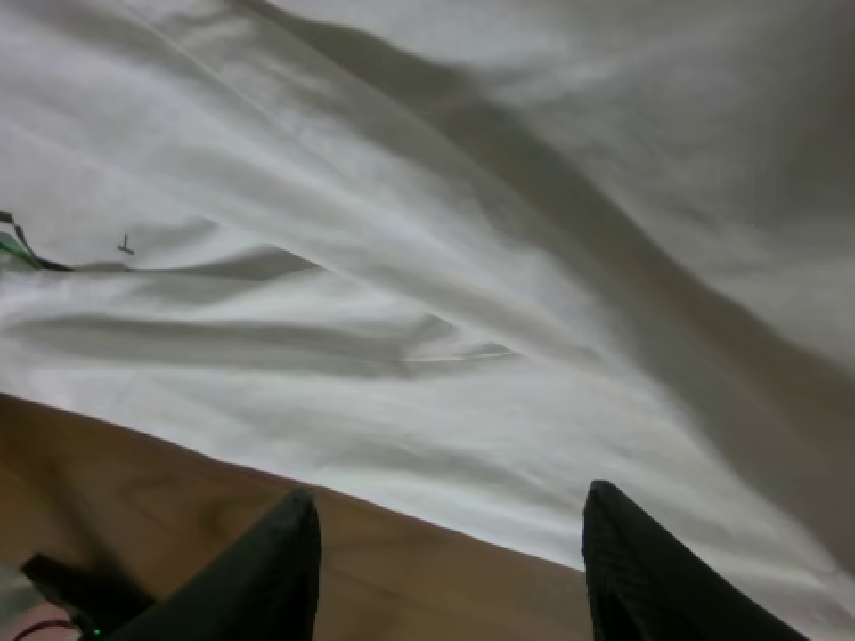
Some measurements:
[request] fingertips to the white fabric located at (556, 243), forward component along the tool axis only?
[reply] approximately 8.3 cm
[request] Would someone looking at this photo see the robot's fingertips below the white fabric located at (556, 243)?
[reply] yes
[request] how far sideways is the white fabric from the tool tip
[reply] right: 3.0 cm
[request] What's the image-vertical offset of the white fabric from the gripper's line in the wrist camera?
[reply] up: 2.3 cm
